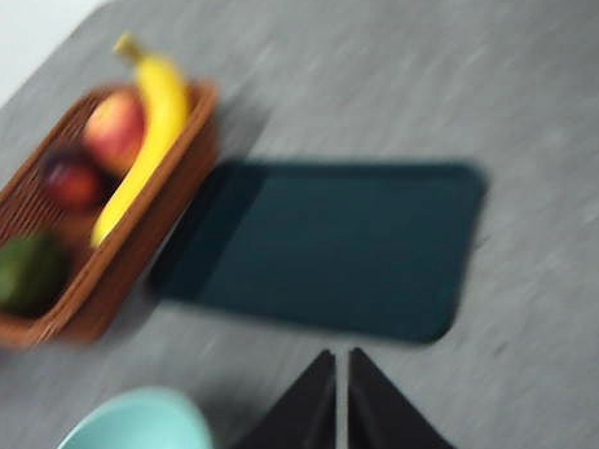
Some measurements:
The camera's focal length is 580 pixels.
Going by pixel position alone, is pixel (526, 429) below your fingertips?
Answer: yes
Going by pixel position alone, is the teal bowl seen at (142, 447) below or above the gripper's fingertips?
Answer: below
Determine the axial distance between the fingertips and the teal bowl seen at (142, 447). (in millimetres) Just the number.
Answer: 205
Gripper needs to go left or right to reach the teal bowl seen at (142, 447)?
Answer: left
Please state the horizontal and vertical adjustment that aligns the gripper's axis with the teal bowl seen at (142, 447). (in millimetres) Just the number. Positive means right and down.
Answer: -130, 203
